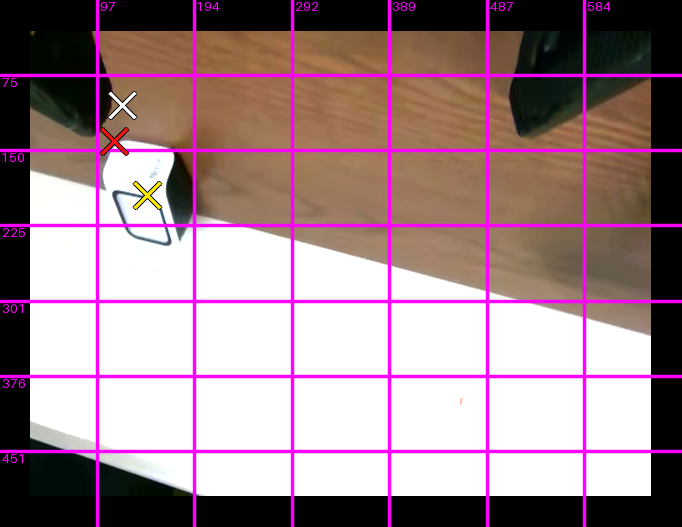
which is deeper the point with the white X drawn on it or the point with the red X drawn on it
the point with the red X drawn on it
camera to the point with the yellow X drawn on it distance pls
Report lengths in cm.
48.8 cm
